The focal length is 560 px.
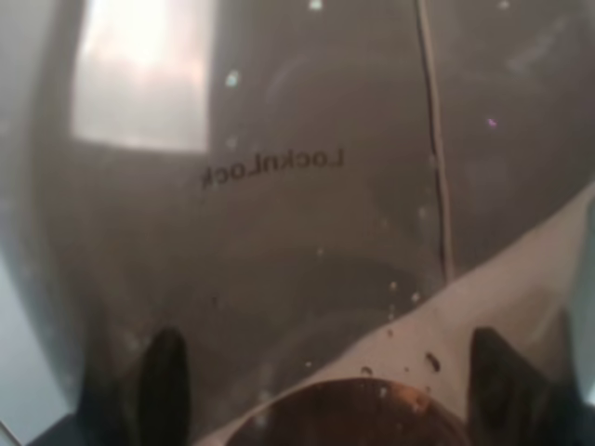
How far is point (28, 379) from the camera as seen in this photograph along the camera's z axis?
394 mm

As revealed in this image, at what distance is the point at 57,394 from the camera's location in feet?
1.302
